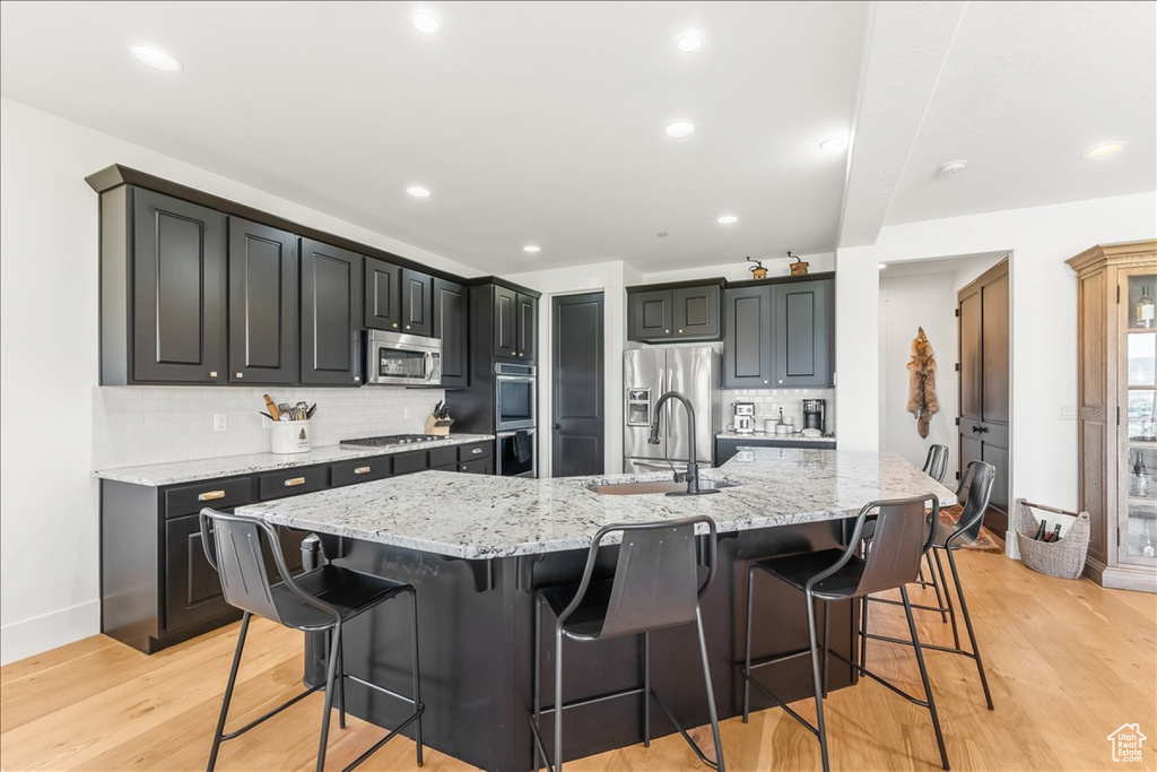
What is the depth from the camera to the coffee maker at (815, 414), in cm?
491.4
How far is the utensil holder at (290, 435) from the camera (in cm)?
335.2
